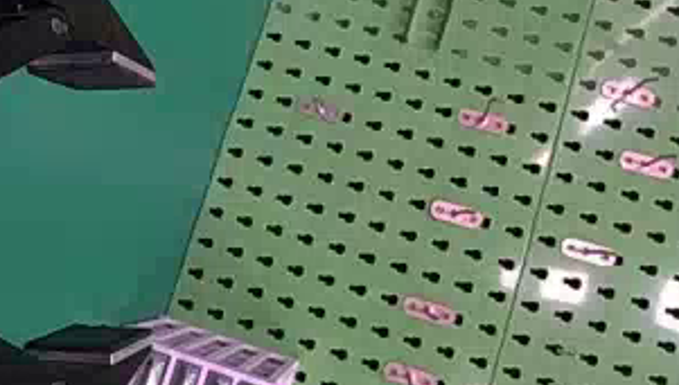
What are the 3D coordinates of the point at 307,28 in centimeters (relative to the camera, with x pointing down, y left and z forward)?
(-26.7, 5.0, 79.9)

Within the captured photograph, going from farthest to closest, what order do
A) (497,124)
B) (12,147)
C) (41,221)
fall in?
(497,124)
(41,221)
(12,147)

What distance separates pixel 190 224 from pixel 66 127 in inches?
12.75

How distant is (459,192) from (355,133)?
0.184 meters

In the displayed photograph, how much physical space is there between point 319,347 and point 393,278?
0.153m

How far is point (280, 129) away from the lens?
80.1cm

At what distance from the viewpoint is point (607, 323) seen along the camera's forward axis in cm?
67.8

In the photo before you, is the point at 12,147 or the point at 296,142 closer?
the point at 12,147

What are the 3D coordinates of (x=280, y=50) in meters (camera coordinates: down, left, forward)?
(-0.230, 0.093, 0.799)

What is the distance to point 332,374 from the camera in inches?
28.27

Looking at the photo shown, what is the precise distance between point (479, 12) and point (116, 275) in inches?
25.56

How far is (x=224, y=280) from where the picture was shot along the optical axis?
30.30 inches

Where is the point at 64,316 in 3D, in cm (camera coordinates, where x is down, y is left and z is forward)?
(13.2, 29.1, 52.4)

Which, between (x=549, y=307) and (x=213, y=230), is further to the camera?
(x=213, y=230)

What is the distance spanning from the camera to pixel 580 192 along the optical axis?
70.9 centimetres

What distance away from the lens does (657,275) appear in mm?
680

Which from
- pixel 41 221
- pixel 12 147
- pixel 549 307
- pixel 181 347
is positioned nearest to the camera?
pixel 12 147

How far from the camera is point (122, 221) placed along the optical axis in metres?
0.583

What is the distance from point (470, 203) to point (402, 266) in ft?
0.468

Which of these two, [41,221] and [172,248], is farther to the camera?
[172,248]

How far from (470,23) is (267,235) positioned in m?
0.463

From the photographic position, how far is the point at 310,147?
0.770 meters

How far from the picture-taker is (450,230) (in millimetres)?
724
